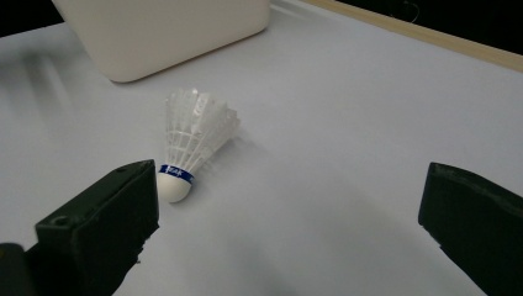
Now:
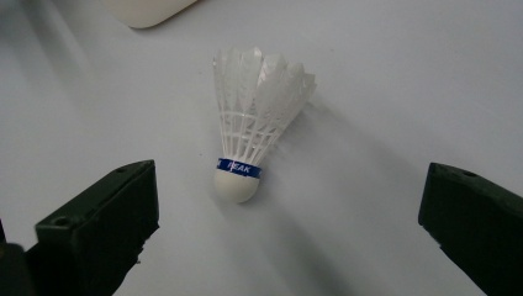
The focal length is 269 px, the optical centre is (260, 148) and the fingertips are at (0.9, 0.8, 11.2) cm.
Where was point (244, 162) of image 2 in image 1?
[179, 167]
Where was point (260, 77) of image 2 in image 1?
[196, 107]
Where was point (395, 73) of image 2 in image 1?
[306, 121]
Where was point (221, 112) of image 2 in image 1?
[167, 133]
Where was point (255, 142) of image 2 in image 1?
[189, 153]
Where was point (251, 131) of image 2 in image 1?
[186, 145]
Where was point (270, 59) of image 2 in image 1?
[203, 96]
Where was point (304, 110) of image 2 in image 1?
[233, 140]
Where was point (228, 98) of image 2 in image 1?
[172, 121]
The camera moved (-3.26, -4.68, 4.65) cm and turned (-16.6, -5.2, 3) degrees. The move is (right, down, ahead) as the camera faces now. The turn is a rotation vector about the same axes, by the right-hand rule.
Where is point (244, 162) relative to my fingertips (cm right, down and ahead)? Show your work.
Match in image 1: (179, 167)
Lens distortion: small
Corrected for the turn = (179, 167) rotated by (16.6, 5.2, -3) degrees = (203, 92)
Parallax in y = 92 - 162 = -70 px
Pixels from centre = 92 - 148 = -56 px
Depth = (focal length × move down - pixels from centre × move ahead) / parallax = (269 × (-4.68) - (-56) × 4.65) / (-70) = (-1258.92 - (-260.4)) / (-70) = -998.52 / (-70) = 14.3 cm
Right of the camera = (x - centre x) × depth / focal length = (244 - 260) × 14.3 / 269 = -0.9 cm
Down from the camera = (y - centre y) × depth / focal length = (162 - 148) × 14.3 / 269 = 0.7 cm
From the fingertips = (right, down, depth) - fingertips = (-0.9, 0.7, 14.3) - (0.9, 0.8, 11.2) = (-1.8, -0.1, 3.1) cm
If I closed now, would that point be between the fingertips? no
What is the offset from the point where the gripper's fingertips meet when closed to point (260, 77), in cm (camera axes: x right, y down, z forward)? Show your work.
Match in image 1: (196, 107)
Lens distortion: small
Corrected for the turn = (196, 107) rotated by (16.6, 5.2, -3) degrees = (213, 26)
Parallax in y = 26 - 77 = -51 px
Pixels from centre = 26 - 148 = -122 px
Depth = (focal length × move down - pixels from centre × move ahead) / parallax = (269 × (-4.68) - (-122) × 4.65) / (-51) = (-1258.92 - (-567.3)) / (-51) = -691.62 / (-51) = 13.6 cm
Right of the camera = (x - centre x) × depth / focal length = (260 - 260) × 13.6 / 269 = 0.0 cm
Down from the camera = (y - centre y) × depth / focal length = (77 - 148) × 13.6 / 269 = -3.6 cm
From the fingertips = (right, down, depth) - fingertips = (0.0, -3.6, 13.6) - (0.9, 0.8, 11.2) = (-0.9, -4.4, 2.4) cm
If I closed now, would that point be between the fingertips? no
